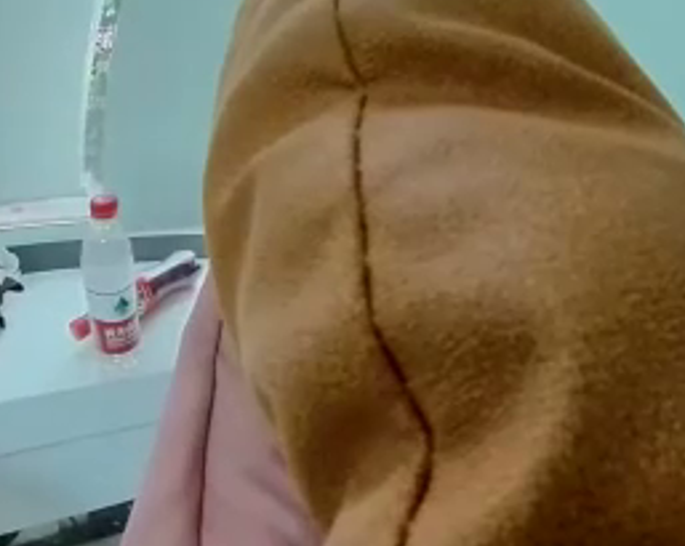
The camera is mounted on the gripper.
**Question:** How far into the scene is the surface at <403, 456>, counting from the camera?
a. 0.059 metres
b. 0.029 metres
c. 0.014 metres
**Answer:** a.

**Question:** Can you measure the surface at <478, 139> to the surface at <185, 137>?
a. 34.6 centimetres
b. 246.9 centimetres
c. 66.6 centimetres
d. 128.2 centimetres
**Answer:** c.

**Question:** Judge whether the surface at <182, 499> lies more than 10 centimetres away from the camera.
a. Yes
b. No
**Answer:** a.

